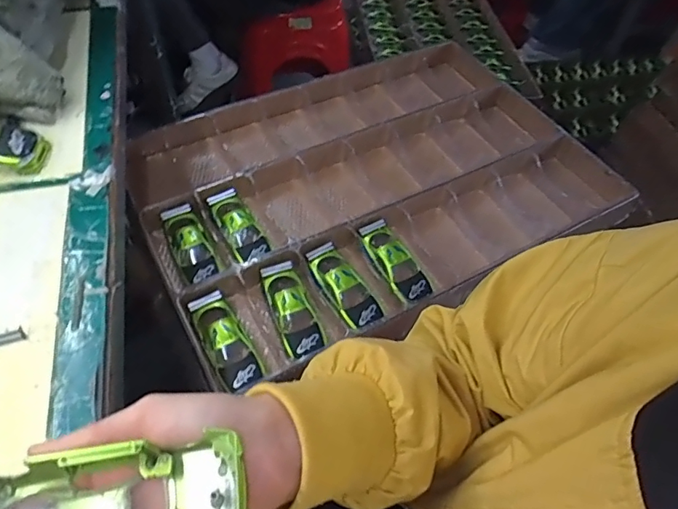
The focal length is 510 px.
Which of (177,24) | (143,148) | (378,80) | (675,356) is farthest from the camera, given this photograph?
(177,24)

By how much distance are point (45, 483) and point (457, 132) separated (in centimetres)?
78.1

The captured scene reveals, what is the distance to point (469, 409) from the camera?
0.336m

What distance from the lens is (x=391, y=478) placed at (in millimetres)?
294

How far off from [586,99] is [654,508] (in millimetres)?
1784

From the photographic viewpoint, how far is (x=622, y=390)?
0.740ft

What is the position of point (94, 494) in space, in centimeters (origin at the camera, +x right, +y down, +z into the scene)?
(-11.5, 11.3, 24.0)

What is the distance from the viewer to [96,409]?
370mm

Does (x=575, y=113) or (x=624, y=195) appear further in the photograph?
(x=575, y=113)

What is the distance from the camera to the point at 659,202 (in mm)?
1212

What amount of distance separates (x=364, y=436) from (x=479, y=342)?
108 mm

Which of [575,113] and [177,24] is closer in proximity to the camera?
[177,24]

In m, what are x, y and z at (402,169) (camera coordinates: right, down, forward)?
(0.100, -0.133, 0.797)

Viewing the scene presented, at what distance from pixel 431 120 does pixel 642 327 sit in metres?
0.660

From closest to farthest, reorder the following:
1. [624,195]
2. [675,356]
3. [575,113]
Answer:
1. [675,356]
2. [624,195]
3. [575,113]

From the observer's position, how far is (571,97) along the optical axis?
1.710 m

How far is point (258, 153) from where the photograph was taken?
2.679 feet

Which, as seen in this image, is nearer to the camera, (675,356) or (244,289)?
(675,356)

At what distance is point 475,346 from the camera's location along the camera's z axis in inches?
13.29

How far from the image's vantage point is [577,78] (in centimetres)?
172.7

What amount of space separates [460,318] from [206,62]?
1340 mm

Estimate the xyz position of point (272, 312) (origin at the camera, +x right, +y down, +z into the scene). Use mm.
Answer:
(-82, 71, 626)

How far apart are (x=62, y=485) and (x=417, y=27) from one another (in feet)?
5.525
